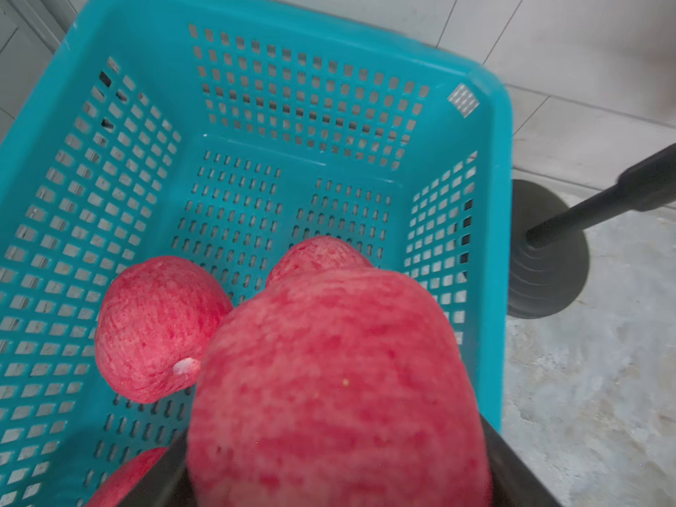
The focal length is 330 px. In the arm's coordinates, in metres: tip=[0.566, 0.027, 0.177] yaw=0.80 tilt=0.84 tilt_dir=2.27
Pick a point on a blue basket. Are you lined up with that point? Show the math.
Blue basket: pixel (228, 123)
Spot straight below the gripper: (345, 410)
Gap right in the picture ≈ -0.083 m
Gap up in the picture ≈ 0.183 m
Picture right, in the arm's axes = (cos(yaw), sin(yaw)) = (cos(0.80), sin(0.80)) = (0.697, 0.717)
Picture up, in the arm's axes = (-sin(yaw), cos(yaw)) = (-0.717, 0.697)
Move = gap right · picture right + gap up · picture up = -0.083 · (0.697, 0.717) + 0.183 · (-0.717, 0.697) = (-0.189, 0.068) m
Goal = tip + move = (0.566, 0.027) + (-0.189, 0.068) = (0.377, 0.095) m
Distance to move = √((-0.189)² + 0.068²) = 0.201 m
Lined up (within 0.02 m)? 0.201 ≥ 0.02, so no
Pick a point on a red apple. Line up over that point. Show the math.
Red apple: pixel (166, 303)
Spot straight below the gripper: (345, 410)
Gap right in the picture ≈ -0.089 m
Gap up in the picture ≈ 0.040 m
Picture right, in the arm's axes = (cos(yaw), sin(yaw)) = (cos(0.80), sin(0.80)) = (0.697, 0.717)
Picture up, in the arm's axes = (-sin(yaw), cos(yaw)) = (-0.717, 0.697)
Move = gap right · picture right + gap up · picture up = -0.089 · (0.697, 0.717) + 0.040 · (-0.717, 0.697) = (-0.091, -0.036) m
Goal = tip + move = (0.566, 0.027) + (-0.091, -0.036) = (0.475, -0.009) m
Distance to move = √((-0.091)² + (-0.036)²) = 0.098 m
Lined up before the move (within 0.02 m)? 0.098 ≥ 0.02, so no
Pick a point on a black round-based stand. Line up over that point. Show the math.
Black round-based stand: pixel (549, 270)
Spot straight below the gripper: (345, 410)
Gap right in the picture ≈ 0.181 m
Gap up in the picture ≈ 0.076 m
Picture right, in the arm's axes = (cos(yaw), sin(yaw)) = (cos(0.80), sin(0.80)) = (0.697, 0.717)
Picture up, in the arm's axes = (-sin(yaw), cos(yaw)) = (-0.717, 0.697)
Move = gap right · picture right + gap up · picture up = 0.181 · (0.697, 0.717) + 0.076 · (-0.717, 0.697) = (0.072, 0.183) m
Goal = tip + move = (0.566, 0.027) + (0.072, 0.183) = (0.638, 0.210) m
Distance to move = √(0.072² + 0.183²) = 0.197 m
Lined up before the move (within 0.02 m)? 0.197 ≥ 0.02, so no
